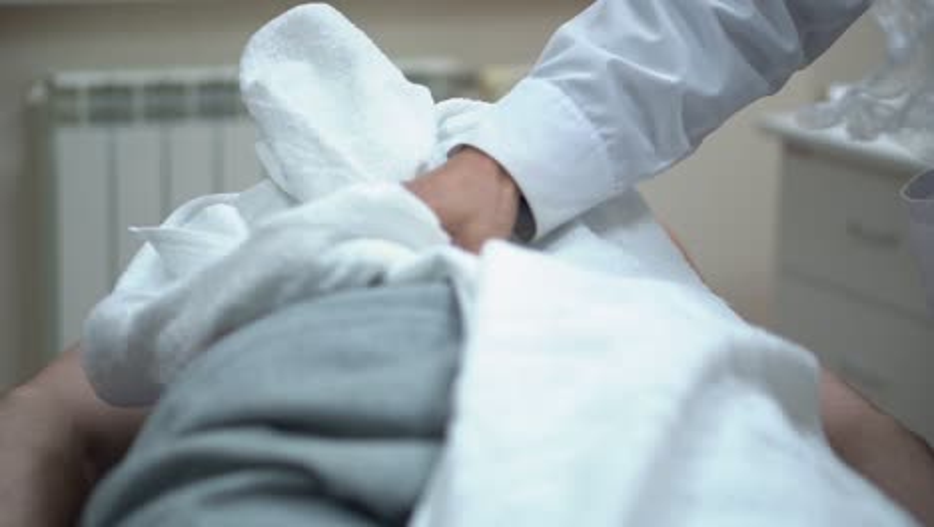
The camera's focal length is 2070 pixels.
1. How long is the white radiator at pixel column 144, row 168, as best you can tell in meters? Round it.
Around 0.9 m.
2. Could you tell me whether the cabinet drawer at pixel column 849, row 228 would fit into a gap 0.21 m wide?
No.
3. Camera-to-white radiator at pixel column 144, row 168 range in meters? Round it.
Around 4.2 m.
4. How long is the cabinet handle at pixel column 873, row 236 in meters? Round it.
Around 0.1 m.
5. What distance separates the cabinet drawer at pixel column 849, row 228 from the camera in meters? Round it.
Around 3.8 m.
